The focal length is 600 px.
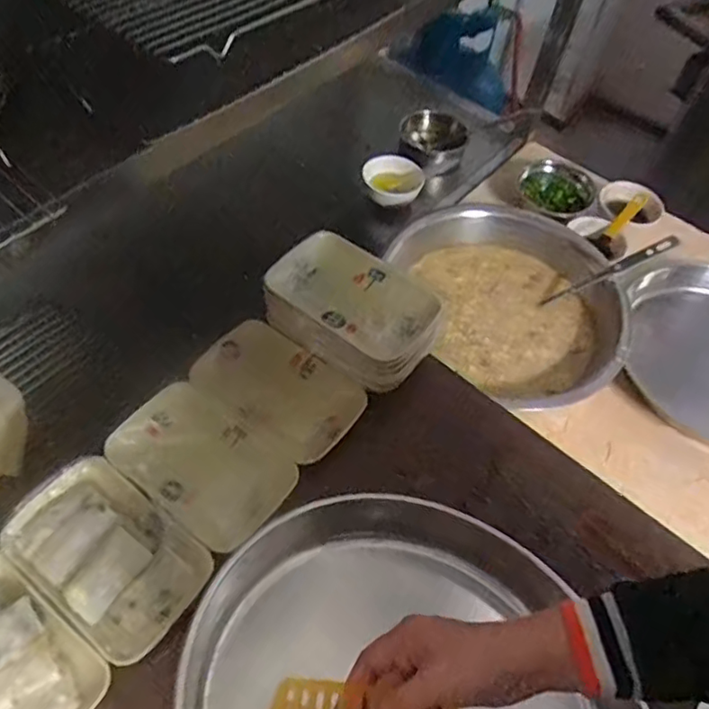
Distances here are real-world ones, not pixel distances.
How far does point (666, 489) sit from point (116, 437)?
0.702 m

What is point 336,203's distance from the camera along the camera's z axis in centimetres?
108.3

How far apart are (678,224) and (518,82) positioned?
0.734 m

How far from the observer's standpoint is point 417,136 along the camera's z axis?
115.5cm

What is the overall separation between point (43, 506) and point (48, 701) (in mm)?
174

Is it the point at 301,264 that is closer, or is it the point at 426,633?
the point at 426,633

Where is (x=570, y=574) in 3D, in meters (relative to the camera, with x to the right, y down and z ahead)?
(0.220, 0.224, 0.611)

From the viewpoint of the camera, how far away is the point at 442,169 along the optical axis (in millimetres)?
1159

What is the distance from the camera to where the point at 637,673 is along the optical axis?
38.8 centimetres

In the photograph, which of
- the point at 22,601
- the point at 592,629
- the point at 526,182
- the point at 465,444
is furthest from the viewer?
the point at 526,182

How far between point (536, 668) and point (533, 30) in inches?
53.91

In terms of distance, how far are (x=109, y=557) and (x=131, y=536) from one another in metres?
0.025

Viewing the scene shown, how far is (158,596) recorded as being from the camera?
548mm

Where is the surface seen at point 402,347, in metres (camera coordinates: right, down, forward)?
(0.053, -0.007, 0.657)

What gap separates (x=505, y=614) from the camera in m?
0.552

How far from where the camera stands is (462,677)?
16.40 inches

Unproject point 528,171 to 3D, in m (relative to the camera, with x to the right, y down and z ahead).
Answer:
(0.312, -0.328, 1.074)

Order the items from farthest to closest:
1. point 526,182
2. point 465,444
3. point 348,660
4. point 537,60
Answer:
point 537,60 → point 526,182 → point 465,444 → point 348,660

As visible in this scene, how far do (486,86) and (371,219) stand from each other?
0.666 metres

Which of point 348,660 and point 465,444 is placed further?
point 465,444

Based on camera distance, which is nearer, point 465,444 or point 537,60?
point 465,444

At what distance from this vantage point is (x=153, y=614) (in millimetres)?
540

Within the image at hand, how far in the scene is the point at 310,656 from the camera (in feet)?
1.971
